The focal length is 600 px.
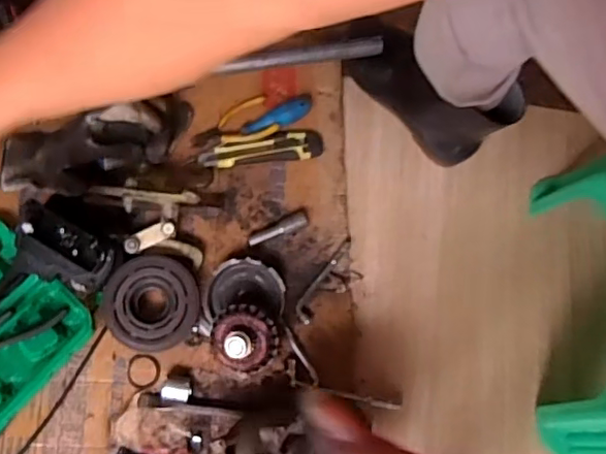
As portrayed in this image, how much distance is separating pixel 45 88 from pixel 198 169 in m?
0.406

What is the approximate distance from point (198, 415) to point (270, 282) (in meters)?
0.178

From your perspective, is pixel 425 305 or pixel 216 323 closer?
pixel 216 323

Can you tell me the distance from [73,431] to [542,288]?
60.8cm

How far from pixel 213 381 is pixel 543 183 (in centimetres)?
50.9

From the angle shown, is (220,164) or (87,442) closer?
(87,442)

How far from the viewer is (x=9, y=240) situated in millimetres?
708

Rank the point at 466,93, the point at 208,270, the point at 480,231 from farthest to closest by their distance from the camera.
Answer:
the point at 480,231
the point at 208,270
the point at 466,93

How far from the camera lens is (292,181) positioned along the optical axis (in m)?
0.797

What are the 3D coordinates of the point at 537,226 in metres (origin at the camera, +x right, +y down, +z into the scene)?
(0.308, -0.002, 0.824)

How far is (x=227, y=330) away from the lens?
680 millimetres

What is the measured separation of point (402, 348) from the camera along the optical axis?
2.482 ft

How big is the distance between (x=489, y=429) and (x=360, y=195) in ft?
1.061

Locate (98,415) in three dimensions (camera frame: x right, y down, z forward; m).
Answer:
(-0.240, 0.219, 0.686)

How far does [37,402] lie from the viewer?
682mm

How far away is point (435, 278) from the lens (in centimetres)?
79.5

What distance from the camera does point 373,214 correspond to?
80.3cm

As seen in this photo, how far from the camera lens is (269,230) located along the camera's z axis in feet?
2.507

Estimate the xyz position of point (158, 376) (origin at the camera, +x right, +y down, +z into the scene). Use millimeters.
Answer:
(-175, 178, 709)

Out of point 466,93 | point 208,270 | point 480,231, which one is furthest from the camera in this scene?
point 480,231

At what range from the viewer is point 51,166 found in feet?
2.402

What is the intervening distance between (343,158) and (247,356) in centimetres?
30.3

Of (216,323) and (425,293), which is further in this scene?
(425,293)
